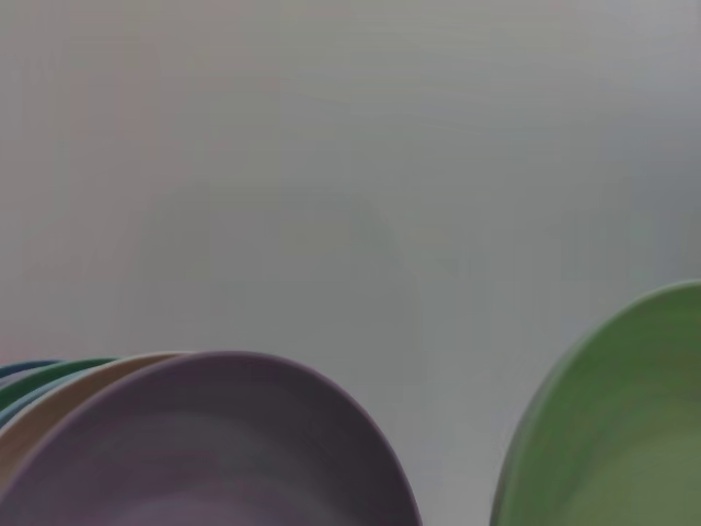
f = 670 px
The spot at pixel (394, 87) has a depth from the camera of 53.2 cm.
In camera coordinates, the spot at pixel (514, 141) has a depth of 57.1 cm.
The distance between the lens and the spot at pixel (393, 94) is 53.1 cm.
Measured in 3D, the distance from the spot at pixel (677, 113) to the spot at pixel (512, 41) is 18.9 cm.
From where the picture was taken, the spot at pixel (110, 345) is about 46.5 cm away.
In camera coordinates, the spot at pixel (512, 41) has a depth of 56.7 cm.
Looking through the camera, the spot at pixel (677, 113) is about 63.2 cm away.
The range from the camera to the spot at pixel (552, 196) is 58.8 cm.
